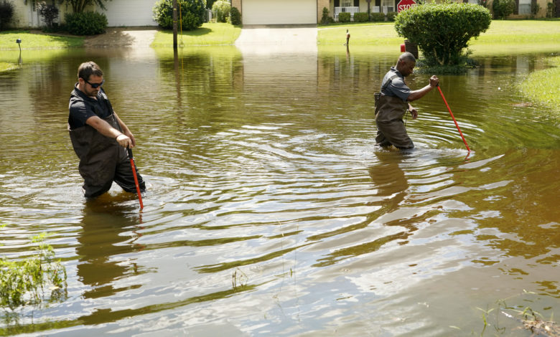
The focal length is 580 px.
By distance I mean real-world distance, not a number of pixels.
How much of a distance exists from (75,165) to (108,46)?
145 feet

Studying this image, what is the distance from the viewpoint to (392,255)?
5734mm

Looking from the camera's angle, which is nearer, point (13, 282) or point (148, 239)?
point (13, 282)

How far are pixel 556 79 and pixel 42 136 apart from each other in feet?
48.3

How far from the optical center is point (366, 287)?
503cm

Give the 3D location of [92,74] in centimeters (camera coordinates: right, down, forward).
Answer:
(-219, -110, 685)

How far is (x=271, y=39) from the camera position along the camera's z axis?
5206cm

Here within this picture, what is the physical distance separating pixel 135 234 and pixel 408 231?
3008mm

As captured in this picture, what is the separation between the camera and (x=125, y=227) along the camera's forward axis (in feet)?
22.1

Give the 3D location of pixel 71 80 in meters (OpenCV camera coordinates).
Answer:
(-8.23, -3.47, 23.09)

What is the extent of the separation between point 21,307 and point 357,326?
8.92ft

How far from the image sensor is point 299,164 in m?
9.55

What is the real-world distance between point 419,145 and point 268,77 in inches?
505

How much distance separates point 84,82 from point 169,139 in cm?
484

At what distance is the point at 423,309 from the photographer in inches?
183

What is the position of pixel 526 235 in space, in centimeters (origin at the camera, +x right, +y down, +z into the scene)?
(260, 71, 616)

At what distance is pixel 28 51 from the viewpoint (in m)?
45.6

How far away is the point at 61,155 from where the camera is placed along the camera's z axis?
10359mm

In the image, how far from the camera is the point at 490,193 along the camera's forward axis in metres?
7.61

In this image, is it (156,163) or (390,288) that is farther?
(156,163)

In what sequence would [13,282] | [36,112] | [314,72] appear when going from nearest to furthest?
[13,282] < [36,112] < [314,72]

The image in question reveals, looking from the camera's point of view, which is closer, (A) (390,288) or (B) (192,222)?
(A) (390,288)

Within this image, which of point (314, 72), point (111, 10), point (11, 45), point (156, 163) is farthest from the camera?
point (111, 10)
